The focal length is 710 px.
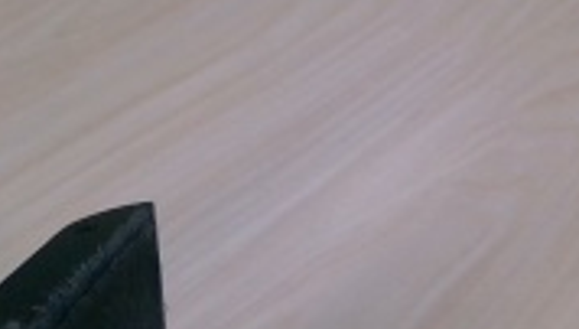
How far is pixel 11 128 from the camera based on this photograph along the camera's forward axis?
0.954ft

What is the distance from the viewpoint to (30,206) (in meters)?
0.273

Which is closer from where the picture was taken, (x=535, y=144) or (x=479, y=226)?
(x=479, y=226)

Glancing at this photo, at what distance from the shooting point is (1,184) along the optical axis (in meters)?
0.277

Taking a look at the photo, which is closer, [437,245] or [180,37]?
[437,245]

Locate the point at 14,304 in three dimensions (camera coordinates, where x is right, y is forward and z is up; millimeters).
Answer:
(-26, 71, -14)

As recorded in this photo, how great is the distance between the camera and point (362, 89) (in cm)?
31.1

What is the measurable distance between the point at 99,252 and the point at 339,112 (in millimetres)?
229

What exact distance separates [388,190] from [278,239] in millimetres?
50

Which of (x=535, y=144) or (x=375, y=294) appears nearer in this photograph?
(x=375, y=294)

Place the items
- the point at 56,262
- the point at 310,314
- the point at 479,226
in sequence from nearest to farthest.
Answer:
the point at 56,262
the point at 310,314
the point at 479,226

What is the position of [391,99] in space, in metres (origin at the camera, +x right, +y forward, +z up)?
(0.046, 0.309, 0.028)

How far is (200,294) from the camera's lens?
25.5cm

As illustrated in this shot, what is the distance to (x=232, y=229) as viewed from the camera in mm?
271

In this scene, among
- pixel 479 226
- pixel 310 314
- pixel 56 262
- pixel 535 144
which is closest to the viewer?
pixel 56 262

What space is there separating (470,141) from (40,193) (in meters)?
0.173

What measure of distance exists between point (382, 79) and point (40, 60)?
145mm

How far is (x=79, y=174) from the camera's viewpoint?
28.1 centimetres

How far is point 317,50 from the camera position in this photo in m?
0.321

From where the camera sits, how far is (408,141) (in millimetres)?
297

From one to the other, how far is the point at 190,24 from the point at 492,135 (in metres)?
0.143

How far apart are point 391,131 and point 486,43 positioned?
2.88 inches

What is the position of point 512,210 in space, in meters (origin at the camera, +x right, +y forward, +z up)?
(0.092, 0.281, -0.019)
